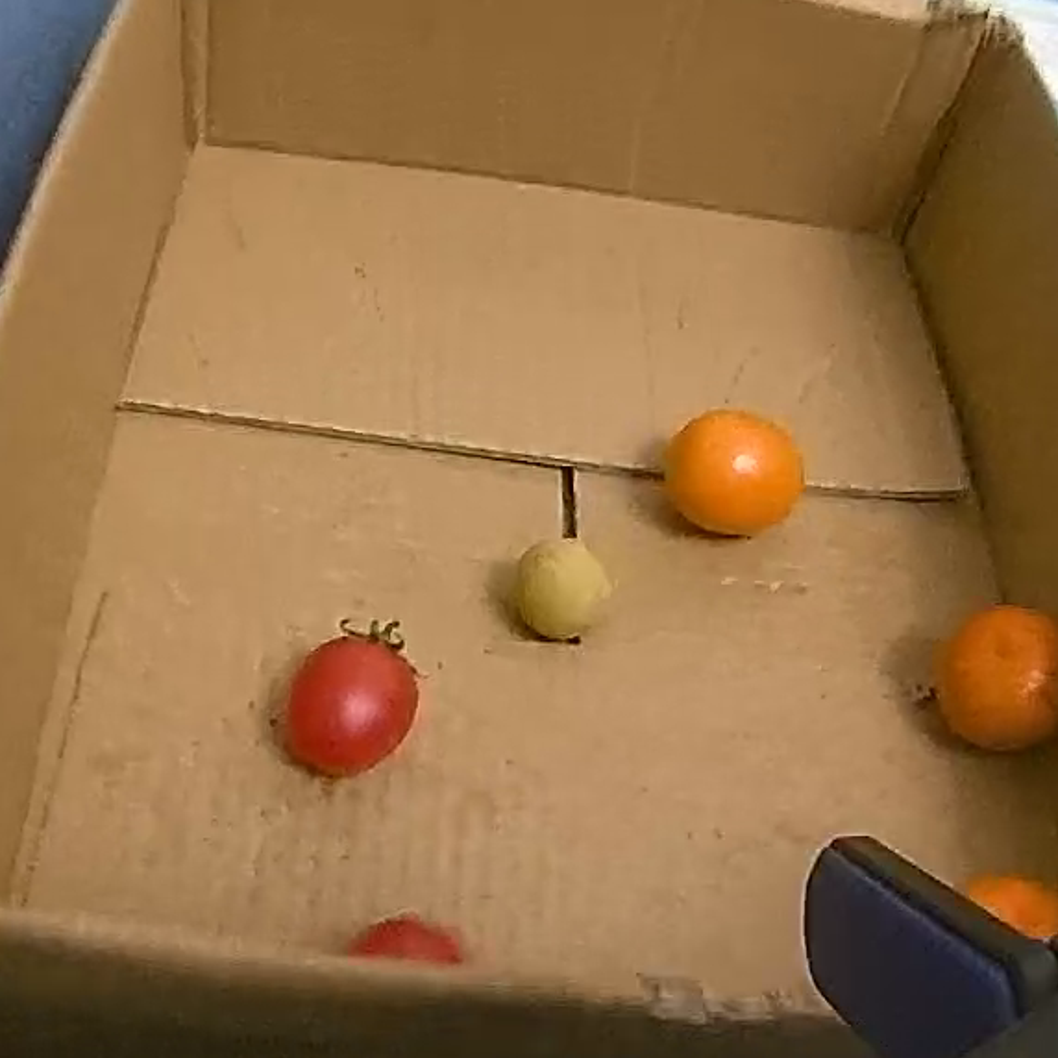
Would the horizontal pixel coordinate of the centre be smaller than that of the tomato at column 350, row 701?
no
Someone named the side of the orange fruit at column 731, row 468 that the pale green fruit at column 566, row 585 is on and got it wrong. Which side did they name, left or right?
right
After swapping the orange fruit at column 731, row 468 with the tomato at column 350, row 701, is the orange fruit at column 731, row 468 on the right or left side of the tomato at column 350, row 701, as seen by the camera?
left
